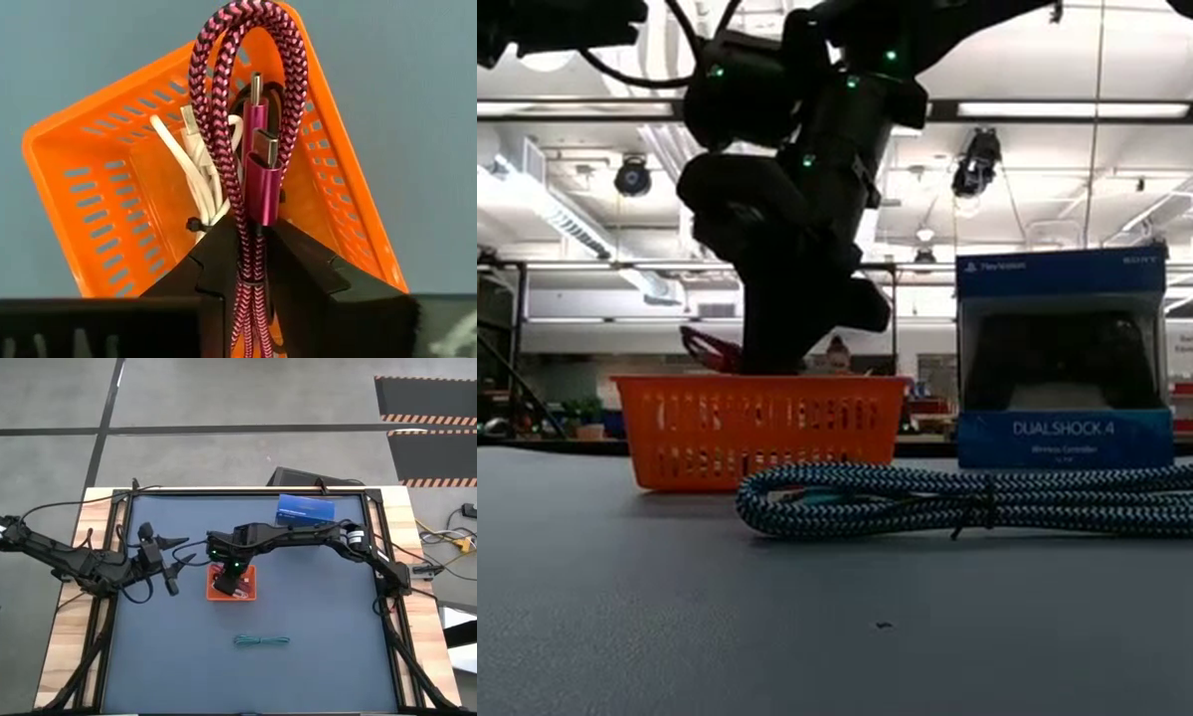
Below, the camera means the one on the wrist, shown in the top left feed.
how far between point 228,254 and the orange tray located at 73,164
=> Approximately 9.8 cm.
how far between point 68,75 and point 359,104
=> Approximately 15.7 cm.
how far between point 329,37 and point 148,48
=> Approximately 9.1 cm.
